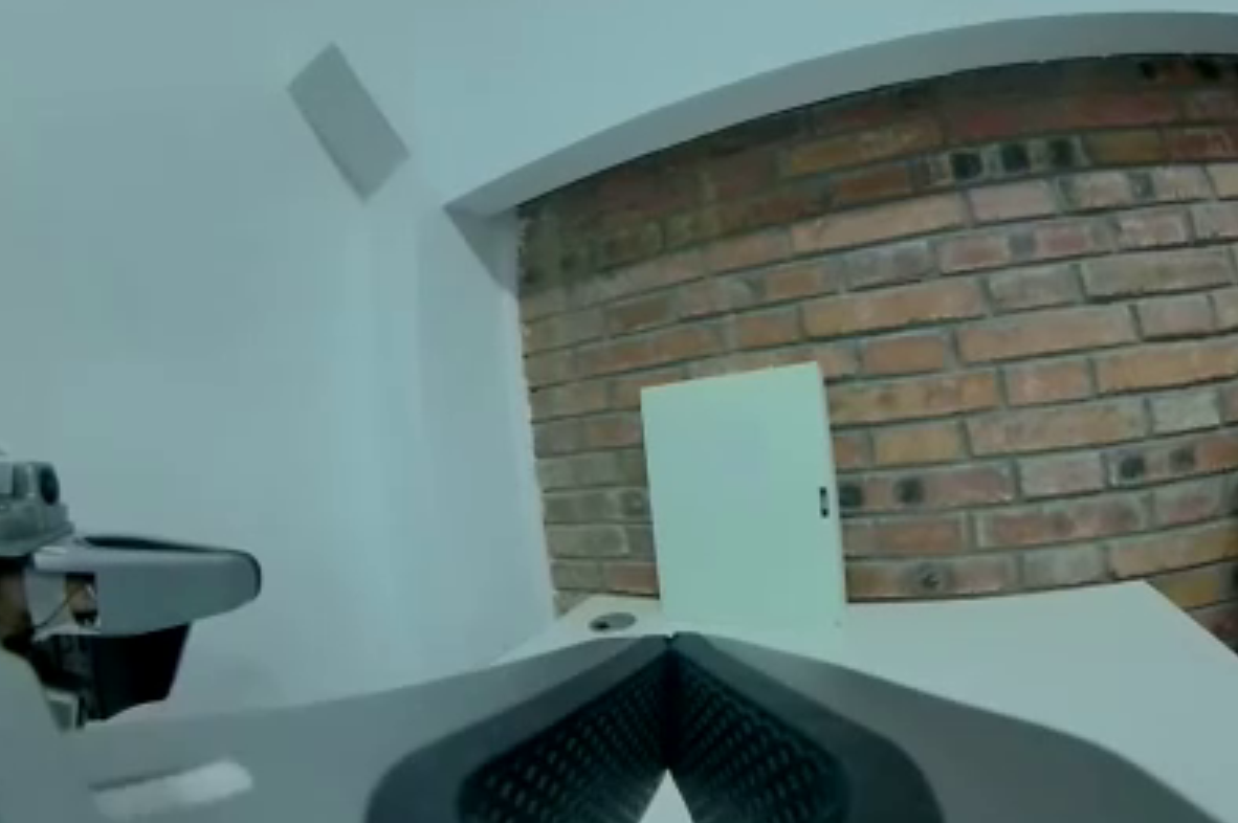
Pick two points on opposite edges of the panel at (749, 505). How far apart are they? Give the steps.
Real size ≈ 24.0 cm
Edges: (653, 516), (837, 496)
Size in pixels = √((837 − 653)² + (516 − 496)²) = 185 px
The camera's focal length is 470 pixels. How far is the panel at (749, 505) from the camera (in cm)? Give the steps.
Distance from the camera = focal length × real size ÷ size in pixels = 470 × 24.0 ÷ 185 = 61.0 cm
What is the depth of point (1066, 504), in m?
0.48
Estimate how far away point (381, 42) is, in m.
0.59
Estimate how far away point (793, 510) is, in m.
0.55
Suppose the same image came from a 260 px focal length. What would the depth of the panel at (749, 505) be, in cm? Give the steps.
Distance from the camera = focal length × real size ÷ size in pixels = 260 × 24.0 ÷ 185 = 33.7 cm
